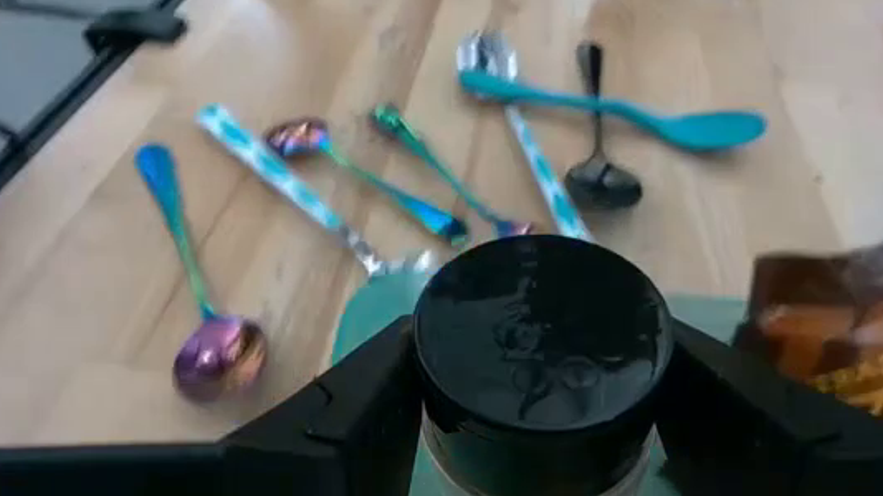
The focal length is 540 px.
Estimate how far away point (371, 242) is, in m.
0.254
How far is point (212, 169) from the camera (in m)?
0.280
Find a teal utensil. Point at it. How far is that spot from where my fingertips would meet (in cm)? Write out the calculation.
Where the fingertips would meet: at (532, 335), depth ≈ 10.9 cm
Teal utensil: at (715, 131), depth ≈ 30.8 cm
Ahead = object depth - fingertip depth = 30.8 - 10.9 = 19.9 cm
Right of the fingertips ≈ 12.5 cm
Down from the fingertips ≈ -8.3 cm
Straight-line distance = √(ahead² + right² + down²) = √(19.9² + 12.5² + (-8.3)²) = 24.9 cm
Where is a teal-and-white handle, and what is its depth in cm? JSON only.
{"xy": [561, 205], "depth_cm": 26.2}
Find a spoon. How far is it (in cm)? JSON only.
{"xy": [219, 362], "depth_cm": 19.7}
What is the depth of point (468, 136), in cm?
30.6
